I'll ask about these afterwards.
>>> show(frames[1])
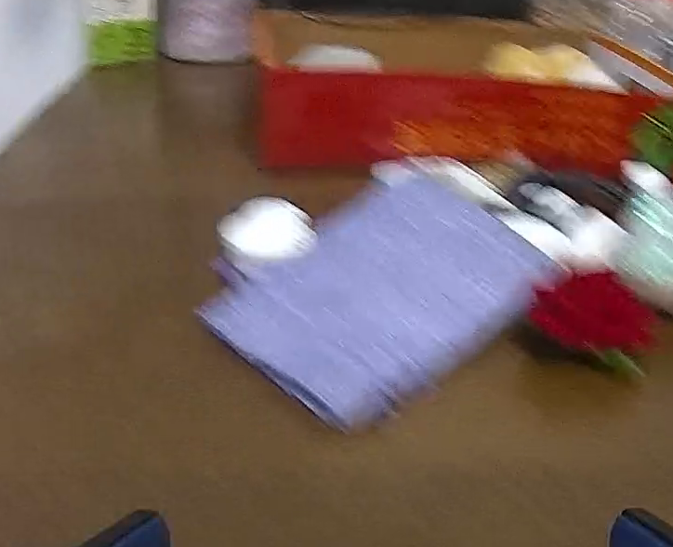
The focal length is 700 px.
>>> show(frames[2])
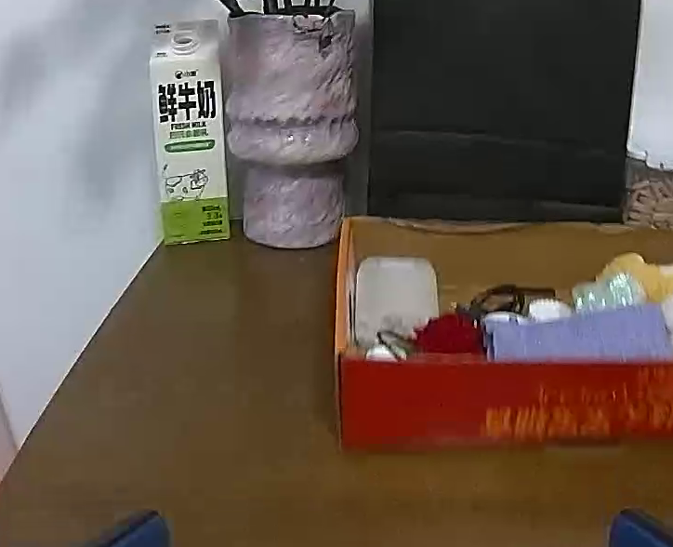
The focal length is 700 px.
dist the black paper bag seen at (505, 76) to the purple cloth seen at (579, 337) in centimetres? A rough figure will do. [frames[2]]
Approx. 28cm
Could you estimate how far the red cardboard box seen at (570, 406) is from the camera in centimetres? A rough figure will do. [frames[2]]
Approx. 40cm
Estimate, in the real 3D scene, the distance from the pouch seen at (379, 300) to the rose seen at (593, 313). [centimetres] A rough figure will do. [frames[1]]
Approx. 9cm
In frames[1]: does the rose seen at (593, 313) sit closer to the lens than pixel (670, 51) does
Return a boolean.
True
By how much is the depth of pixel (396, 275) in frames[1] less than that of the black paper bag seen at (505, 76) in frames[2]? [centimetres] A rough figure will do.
31cm
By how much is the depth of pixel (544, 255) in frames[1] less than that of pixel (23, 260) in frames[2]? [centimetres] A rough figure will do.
56cm
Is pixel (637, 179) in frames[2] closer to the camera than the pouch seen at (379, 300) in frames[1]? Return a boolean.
False
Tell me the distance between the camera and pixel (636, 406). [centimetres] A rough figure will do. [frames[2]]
Approx. 40cm
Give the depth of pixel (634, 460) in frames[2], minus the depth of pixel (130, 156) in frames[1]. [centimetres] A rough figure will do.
-8cm
